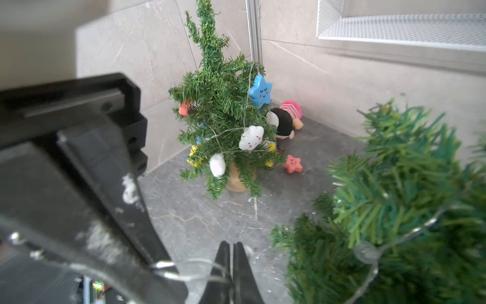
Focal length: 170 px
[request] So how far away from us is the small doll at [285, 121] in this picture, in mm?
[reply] 567 millimeters
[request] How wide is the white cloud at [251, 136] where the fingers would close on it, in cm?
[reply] 4.0 centimeters
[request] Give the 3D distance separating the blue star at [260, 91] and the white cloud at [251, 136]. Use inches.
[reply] 3.5 inches
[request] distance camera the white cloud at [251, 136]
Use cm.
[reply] 30.9 centimeters
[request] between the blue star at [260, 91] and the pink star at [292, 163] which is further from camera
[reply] the pink star
